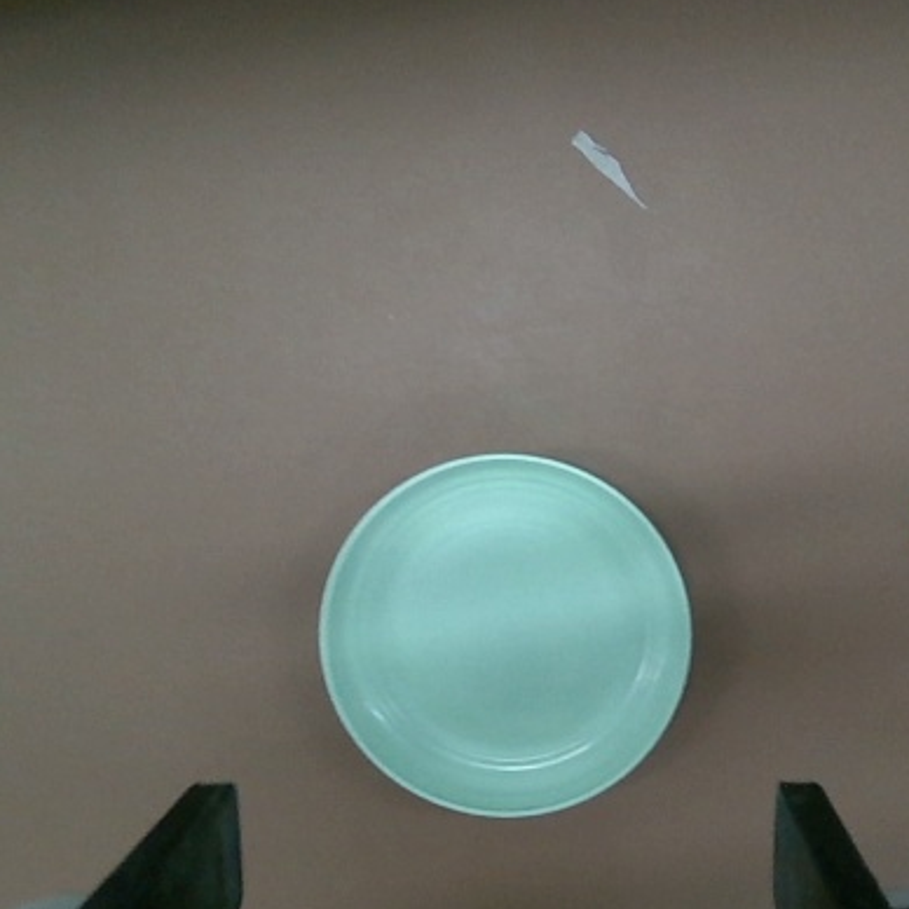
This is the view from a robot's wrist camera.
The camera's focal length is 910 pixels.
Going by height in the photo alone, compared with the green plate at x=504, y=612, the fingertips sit lower.
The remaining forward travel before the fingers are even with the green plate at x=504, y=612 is 340 millimetres.
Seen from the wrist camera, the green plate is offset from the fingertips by 25 millimetres to the left.
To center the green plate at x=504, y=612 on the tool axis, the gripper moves 25 millimetres to the left and 53 millimetres down.
